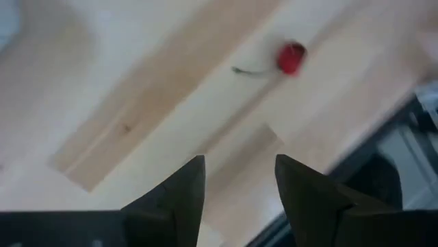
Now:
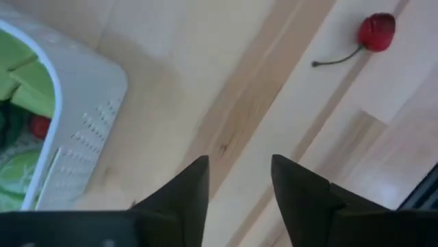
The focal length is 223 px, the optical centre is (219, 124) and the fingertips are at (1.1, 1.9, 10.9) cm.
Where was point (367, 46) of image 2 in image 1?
[281, 68]
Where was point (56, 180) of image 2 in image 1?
out of view
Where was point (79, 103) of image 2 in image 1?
out of view
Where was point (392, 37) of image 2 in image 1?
[301, 66]
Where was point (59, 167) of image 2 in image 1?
out of view
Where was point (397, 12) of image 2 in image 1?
[313, 45]
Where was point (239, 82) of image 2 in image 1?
[157, 66]
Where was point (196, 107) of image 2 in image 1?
[105, 76]
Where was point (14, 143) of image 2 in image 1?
out of view
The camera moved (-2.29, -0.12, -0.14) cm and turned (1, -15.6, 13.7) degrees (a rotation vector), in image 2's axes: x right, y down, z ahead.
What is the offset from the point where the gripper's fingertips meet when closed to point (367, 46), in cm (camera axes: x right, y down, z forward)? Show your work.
Same point in image 1: (281, 68)
Lens distortion: small
Corrected for the turn = (281, 68) rotated by (-1, 15.6, -13.7) degrees = (335, 44)
Disparity in x = 335 − 367 = -32 px
Pixels from centre = 335 − 219 = 116 px
Depth = (focal length × move right − pixels from centre × move ahead) / disparity = (223 × (-2.29) − 116 × (-0.14)) / (-32) = (-510.67 − (-16.24)) / (-32) = -494.43 / (-32) = 15.5 cm
Right of the camera ≈ 10.5 cm
Down from the camera ≈ -5.5 cm
From the fingertips = (right, down, depth) − fingertips = (10.5, -5.5, 15.5) − (1.1, 1.9, 10.9) = (9.4, -7.4, 4.6) cm
If I closed now, would that point be between the fingertips? no
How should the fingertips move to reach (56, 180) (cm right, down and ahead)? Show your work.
Same point in image 1: out of view, so can't triangulate
Depth by eye ≈ 11.5 cm
Right of the camera = (x − centre x) × depth / focal length = (56 − 219) × 11.5 / 223 = -8.4 cm
Down from the camera = (y − centre y) × depth / focal length = (180 − 124) × 11.5 / 223 = 2.9 cm
From the fingertips = (right, down, depth) − fingertips = (-8.4, 2.9, 11.5) − (1.1, 1.9, 10.9) = (-9.5, 1.0, 0.6) cm
If I closed now, would that point be between the fingertips? no
